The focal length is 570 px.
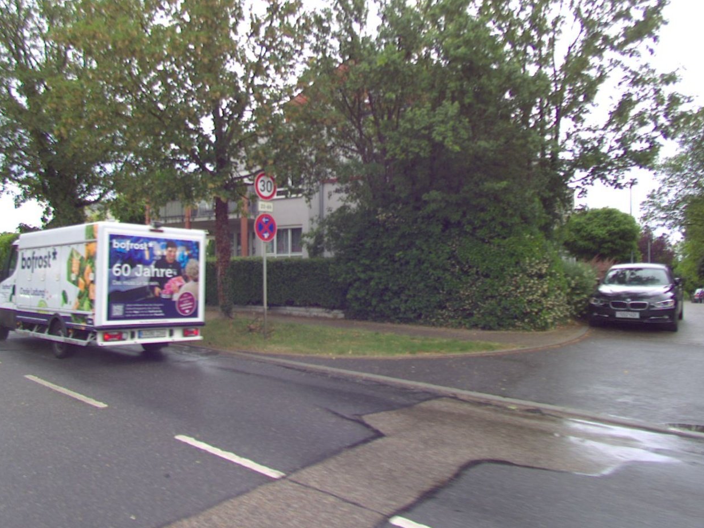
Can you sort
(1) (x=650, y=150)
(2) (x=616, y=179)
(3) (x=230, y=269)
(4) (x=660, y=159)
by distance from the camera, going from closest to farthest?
(3) (x=230, y=269) < (4) (x=660, y=159) < (1) (x=650, y=150) < (2) (x=616, y=179)

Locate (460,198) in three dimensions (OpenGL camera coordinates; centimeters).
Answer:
(263, 156, -1416)

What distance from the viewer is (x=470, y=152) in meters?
12.0

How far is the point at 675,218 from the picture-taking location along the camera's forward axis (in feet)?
145

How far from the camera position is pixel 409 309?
47.6ft

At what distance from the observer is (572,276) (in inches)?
559

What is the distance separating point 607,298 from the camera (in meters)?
13.2

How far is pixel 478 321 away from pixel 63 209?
13303 millimetres

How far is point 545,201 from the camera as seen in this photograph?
1343 centimetres

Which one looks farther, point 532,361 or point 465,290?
point 465,290

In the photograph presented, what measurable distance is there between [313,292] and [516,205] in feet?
20.8

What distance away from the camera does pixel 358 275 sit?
15.1 metres

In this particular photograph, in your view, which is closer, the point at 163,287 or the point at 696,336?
the point at 163,287

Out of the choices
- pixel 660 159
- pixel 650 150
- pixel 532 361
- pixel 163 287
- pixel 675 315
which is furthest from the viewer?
pixel 650 150

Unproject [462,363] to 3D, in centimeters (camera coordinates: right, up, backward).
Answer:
(190, -167, -1006)

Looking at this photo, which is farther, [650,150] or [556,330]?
[650,150]

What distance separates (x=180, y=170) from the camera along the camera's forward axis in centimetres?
1367

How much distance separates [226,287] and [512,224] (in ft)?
22.6

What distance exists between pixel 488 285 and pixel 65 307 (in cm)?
893

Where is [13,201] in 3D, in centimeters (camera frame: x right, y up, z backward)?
(-1289, 232, -2086)

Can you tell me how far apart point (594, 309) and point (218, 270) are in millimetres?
8838

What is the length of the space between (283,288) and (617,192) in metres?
9.46

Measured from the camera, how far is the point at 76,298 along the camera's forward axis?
8933 millimetres
